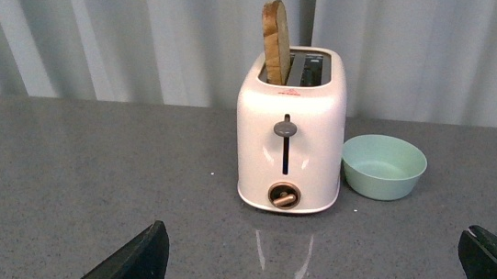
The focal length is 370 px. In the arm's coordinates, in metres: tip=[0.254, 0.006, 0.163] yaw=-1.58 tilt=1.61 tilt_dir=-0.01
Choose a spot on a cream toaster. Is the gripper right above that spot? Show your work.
Cream toaster: pixel (291, 124)
Spot straight below the gripper: below the image
Error right in the image: about 0.008 m
Error up in the image: about 0.267 m
Image right, in the arm's axes = (cos(yaw), sin(yaw)) = (cos(-1.58), sin(-1.58)) = (-0.009, -1.000)
Image up, in the arm's axes = (-sin(yaw), cos(yaw)) = (1.000, -0.009)
Move = error right * image right + error up * image up = 0.008 * (-0.009, -1.000) + 0.267 * (1.000, -0.009) = (0.267, -0.010) m
Goal = tip + move = (0.254, 0.006) + (0.267, -0.010) = (0.521, -0.004) m
Distance to move = sqrt(0.267^2 + (-0.010)^2) = 0.267 m
Lined up (within 0.02 m)? 0.267 >= 0.02, so no
